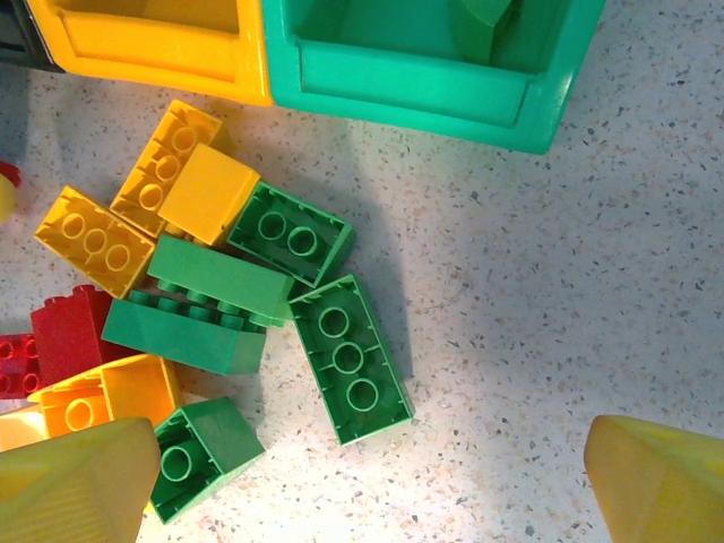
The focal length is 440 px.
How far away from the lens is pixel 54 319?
0.201 m

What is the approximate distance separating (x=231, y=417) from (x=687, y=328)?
0.647 ft

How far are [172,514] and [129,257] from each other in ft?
0.377

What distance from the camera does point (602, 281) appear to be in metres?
0.189

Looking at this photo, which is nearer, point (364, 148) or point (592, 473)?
point (592, 473)

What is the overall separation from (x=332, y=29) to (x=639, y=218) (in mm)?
166

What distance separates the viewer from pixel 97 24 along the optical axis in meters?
0.203

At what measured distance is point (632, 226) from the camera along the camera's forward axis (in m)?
0.190

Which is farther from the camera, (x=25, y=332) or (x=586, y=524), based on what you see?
(x=25, y=332)

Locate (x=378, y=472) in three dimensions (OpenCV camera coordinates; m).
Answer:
(0.006, 0.086, 0.194)

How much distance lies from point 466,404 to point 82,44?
24.7 centimetres

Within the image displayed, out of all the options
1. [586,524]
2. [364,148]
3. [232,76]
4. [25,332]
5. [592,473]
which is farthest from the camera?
[25,332]

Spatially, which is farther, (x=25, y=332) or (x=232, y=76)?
(x=25, y=332)

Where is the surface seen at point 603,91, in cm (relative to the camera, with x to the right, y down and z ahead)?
(11.0, -8.5, 20.1)

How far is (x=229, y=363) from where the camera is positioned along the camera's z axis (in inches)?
7.19

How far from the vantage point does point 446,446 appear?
19.1 cm

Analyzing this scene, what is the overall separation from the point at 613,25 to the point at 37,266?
322 millimetres

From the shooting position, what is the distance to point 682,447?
0.241ft

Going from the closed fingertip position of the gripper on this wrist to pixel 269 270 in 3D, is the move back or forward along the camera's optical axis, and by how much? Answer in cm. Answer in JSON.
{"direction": "forward", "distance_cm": 9.1}

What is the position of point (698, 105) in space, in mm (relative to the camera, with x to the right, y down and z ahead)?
(147, -75, 192)

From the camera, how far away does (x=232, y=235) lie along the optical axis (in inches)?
7.84

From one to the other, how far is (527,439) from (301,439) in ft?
0.326

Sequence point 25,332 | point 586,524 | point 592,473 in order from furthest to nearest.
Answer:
point 25,332
point 586,524
point 592,473

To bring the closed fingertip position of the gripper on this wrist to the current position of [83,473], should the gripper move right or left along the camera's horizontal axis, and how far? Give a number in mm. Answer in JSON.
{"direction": "left", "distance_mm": 47}

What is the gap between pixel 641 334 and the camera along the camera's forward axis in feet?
0.600

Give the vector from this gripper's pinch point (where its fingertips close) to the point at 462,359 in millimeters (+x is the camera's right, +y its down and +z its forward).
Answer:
(42, 2, 102)

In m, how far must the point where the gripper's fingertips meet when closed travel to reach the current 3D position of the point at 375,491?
0.117
